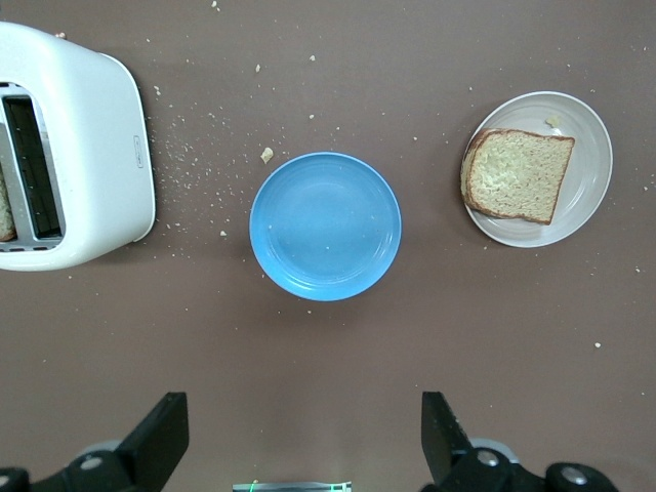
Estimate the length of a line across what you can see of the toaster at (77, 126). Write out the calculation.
True size ≈ 21.3 cm
Edges: (77, 45), (77, 263)
Size in the image = 263 - 45 = 218 px
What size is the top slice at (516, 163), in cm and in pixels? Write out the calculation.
True size ≈ 10.8 cm
Edges: (508, 217), (522, 130)
Size in the image = √((522 - 508)² + (217 - 130)²) = 88 px
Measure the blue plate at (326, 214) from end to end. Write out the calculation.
True size ≈ 19.6 cm
Edges: (258, 193), (392, 259)
Size in the image = √((392 - 258)² + (259 - 193)²) = 149 px
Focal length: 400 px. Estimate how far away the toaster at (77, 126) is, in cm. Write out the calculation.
Depth = focal length × true size / size in the image = 400 × 21.3 / 218 = 39.1 cm
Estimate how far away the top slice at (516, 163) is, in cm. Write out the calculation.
Depth = focal length × true size / size in the image = 400 × 10.8 / 88 = 49.1 cm
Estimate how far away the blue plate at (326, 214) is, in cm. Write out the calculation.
Depth = focal length × true size / size in the image = 400 × 19.6 / 149 = 52.6 cm
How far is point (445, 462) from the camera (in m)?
0.12
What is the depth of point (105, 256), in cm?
54.4
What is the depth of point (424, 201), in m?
0.54
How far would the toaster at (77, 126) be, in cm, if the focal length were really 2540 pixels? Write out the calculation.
Depth = focal length × true size / size in the image = 2540 × 21.3 / 218 = 248.2 cm
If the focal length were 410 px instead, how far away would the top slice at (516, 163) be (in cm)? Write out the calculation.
Depth = focal length × true size / size in the image = 410 × 10.8 / 88 = 50.3 cm
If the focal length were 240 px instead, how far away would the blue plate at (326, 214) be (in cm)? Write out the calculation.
Depth = focal length × true size / size in the image = 240 × 19.6 / 149 = 31.6 cm
